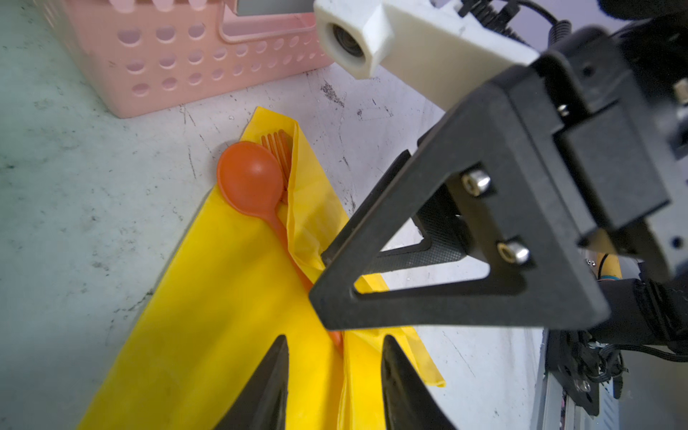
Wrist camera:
**Question:** What distance separates the spot at (620, 251) from the camera?
**Answer:** 6.8 cm

**Question:** Tell me which of the orange plastic spoon near (251, 178) and the spot at (182, 340) sits nearer to the lens.
**Answer:** The spot at (182, 340)

**Question:** Work out which of the spot at (145, 208) and the spot at (114, 397) is closer to the camera.
**Answer:** The spot at (114, 397)

